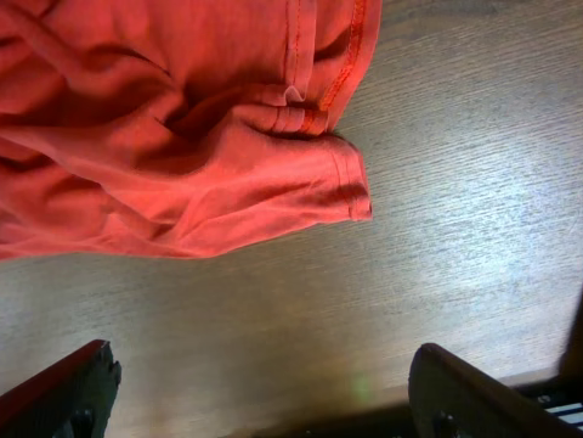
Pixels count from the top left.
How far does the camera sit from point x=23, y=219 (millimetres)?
234 millimetres

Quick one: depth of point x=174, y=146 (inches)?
8.2 inches

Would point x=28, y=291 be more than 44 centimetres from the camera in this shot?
no

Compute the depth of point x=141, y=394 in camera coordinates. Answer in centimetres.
34.2 centimetres

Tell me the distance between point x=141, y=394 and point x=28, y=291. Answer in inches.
5.3 inches

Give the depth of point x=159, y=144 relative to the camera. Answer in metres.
0.206 metres

